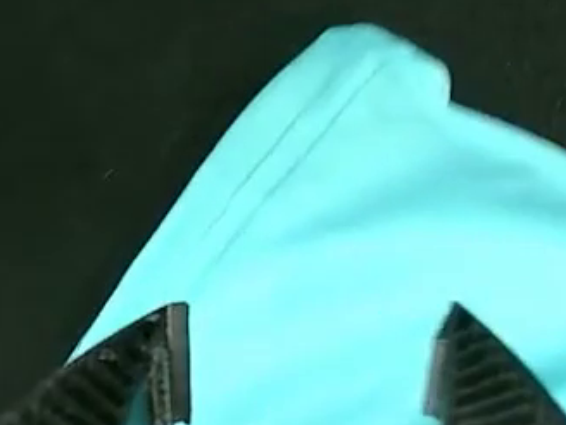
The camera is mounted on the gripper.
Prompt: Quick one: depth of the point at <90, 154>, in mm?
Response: It's about 185 mm away.

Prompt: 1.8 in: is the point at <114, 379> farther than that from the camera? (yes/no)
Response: yes

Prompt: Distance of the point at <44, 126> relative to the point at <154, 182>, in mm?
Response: My estimate is 29 mm.

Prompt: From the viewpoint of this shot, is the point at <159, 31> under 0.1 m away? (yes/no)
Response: no

